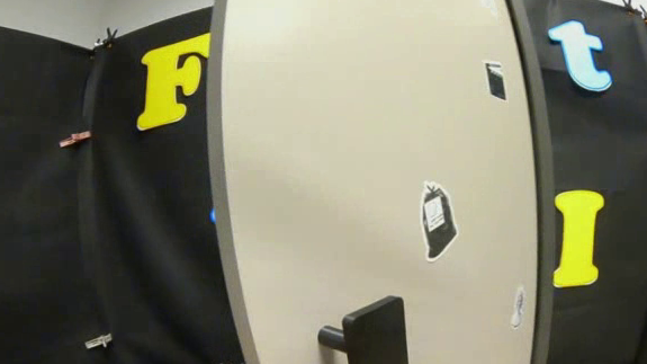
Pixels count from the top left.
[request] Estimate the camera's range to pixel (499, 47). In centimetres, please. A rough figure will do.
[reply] 33 centimetres
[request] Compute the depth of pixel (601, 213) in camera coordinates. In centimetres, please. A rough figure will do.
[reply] 79 centimetres
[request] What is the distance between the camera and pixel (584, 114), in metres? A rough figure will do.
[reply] 0.80 metres
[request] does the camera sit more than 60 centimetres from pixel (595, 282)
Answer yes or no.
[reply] Yes
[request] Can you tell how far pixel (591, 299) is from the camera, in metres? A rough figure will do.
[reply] 0.78 metres
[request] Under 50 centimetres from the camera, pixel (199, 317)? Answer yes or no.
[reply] No
